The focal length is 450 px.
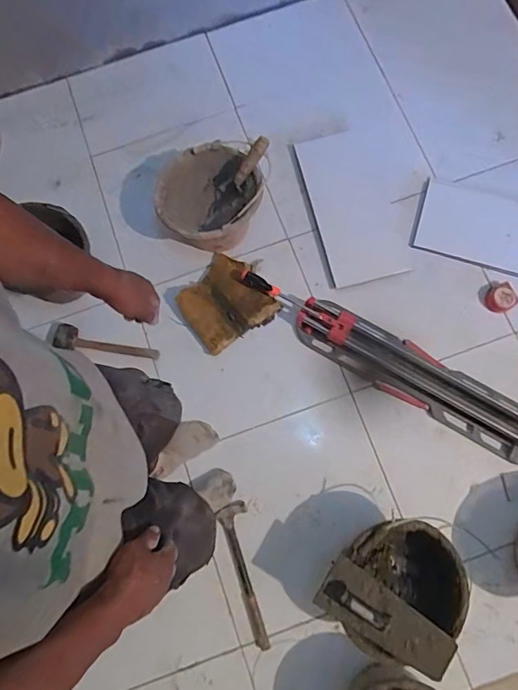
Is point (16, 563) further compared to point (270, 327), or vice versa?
point (270, 327)

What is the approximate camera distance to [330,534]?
120.0 centimetres

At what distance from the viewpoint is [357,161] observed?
1814 mm

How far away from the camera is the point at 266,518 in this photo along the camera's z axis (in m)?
1.22

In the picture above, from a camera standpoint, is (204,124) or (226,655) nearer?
(226,655)

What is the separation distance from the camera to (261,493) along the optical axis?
1238 millimetres

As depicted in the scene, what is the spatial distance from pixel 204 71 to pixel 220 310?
108.6 centimetres

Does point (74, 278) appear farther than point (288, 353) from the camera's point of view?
No

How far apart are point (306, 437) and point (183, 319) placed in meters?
0.50

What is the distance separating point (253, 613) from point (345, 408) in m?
0.59

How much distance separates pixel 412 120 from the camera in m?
1.67

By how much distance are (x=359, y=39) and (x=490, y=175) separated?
725mm

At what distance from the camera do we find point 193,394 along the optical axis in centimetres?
129.9

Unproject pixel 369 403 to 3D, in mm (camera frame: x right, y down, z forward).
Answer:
(314, 167, 1272)

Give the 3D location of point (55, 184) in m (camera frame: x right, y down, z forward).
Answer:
(-0.679, -0.534, 1.492)

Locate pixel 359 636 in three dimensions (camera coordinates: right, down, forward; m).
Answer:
(0.217, 0.628, 0.964)

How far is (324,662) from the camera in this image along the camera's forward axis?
3.646ft

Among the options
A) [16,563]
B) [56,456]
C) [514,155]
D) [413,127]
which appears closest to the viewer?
[16,563]

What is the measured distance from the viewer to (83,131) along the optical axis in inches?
62.07

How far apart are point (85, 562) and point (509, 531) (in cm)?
116.5

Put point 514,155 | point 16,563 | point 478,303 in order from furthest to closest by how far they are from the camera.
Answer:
1. point 514,155
2. point 478,303
3. point 16,563

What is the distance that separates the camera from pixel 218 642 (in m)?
1.15

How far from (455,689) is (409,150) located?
65.79 inches
